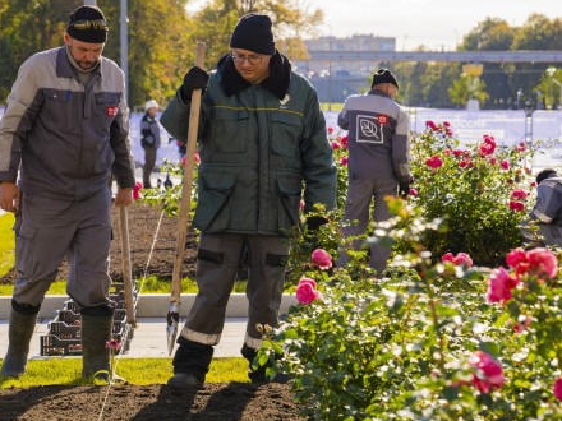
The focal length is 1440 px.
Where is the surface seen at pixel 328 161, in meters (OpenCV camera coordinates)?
(0.23, -0.24, 6.93)

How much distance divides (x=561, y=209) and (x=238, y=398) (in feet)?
15.1

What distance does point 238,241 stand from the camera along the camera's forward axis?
22.5 ft

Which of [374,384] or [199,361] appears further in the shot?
[199,361]

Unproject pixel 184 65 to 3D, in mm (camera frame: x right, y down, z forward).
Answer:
(-4175, -6279, 62570)

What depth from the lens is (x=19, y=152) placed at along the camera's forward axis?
23.2 ft

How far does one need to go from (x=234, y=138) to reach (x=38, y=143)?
41.4 inches

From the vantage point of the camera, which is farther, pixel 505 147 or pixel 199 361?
pixel 505 147

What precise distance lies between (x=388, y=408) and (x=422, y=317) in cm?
74

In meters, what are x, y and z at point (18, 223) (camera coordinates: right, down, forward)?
(-1.33, 0.07, 7.35)

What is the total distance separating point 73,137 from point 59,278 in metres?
4.87

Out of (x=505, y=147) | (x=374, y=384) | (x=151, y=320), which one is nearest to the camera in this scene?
(x=374, y=384)

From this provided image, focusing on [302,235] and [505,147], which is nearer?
[302,235]

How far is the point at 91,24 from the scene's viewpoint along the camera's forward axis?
7006 millimetres

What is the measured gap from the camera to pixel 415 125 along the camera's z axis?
35.5 metres

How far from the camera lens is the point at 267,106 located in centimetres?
674

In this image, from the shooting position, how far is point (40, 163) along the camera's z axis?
23.5ft

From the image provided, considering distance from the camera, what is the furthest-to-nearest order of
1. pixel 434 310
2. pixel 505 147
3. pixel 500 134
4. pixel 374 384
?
pixel 500 134, pixel 505 147, pixel 374 384, pixel 434 310

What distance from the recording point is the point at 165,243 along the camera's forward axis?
572 inches

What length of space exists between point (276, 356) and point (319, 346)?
761 mm

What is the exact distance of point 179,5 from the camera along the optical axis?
6079cm

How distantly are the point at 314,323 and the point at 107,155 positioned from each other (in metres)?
2.25

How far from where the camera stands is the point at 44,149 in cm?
709
